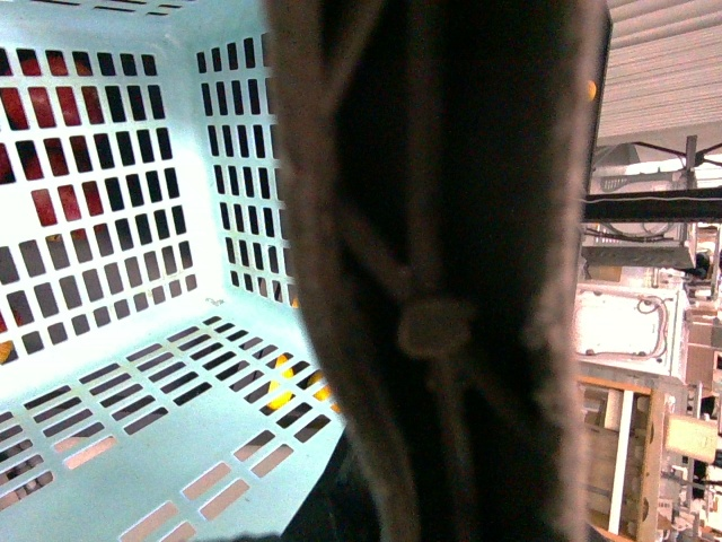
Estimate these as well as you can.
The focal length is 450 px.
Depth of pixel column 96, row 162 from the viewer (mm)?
Pixel column 96, row 162 sits about 261 mm away.

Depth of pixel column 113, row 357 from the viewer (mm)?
It's about 289 mm away.

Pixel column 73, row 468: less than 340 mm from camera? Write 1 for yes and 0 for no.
1

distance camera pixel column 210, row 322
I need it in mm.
It's roughly 326 mm from the lens.

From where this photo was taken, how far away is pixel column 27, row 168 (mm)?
Maybe 237 mm.

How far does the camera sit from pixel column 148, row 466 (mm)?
Its depth is about 212 mm.

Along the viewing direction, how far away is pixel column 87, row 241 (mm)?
Roughly 269 mm from the viewpoint.

